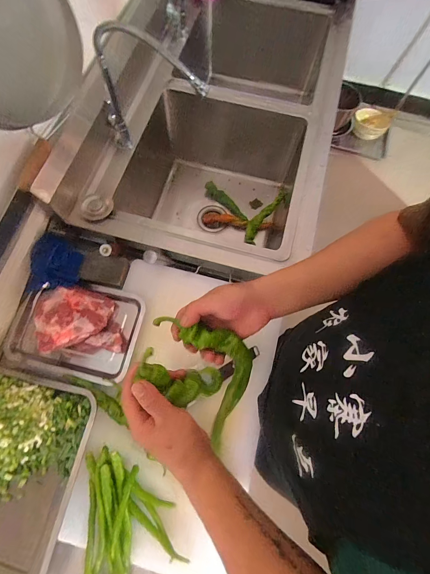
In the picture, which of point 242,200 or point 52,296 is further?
point 242,200

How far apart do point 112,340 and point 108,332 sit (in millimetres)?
26

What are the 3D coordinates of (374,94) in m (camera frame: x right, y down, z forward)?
(1.051, -1.271, 1.867)

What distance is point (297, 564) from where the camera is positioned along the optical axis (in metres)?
0.287

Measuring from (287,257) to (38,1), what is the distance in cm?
69.7

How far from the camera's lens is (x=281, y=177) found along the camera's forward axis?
1.102 m

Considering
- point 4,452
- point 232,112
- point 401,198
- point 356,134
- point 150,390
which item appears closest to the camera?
point 150,390

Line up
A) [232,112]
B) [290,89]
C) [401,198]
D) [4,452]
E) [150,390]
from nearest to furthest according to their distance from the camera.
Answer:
[150,390], [4,452], [232,112], [290,89], [401,198]

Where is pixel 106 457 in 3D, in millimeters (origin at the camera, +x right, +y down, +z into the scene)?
(-215, 338, 550)

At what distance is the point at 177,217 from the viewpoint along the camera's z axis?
1047 millimetres

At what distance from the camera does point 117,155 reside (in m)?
0.872

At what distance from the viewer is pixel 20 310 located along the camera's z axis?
674 mm

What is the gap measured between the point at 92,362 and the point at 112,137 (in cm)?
63.1

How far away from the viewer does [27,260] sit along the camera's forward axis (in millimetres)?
677

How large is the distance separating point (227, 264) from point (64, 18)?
0.585 m

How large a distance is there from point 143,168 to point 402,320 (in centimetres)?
82.1

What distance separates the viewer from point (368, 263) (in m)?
0.371

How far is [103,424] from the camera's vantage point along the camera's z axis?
1.910 feet

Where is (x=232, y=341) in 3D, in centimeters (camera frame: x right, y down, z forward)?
(2.5, 7.9, 40.4)

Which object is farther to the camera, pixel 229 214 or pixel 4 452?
pixel 229 214

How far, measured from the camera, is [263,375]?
682 millimetres

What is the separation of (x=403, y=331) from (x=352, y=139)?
1.805 meters
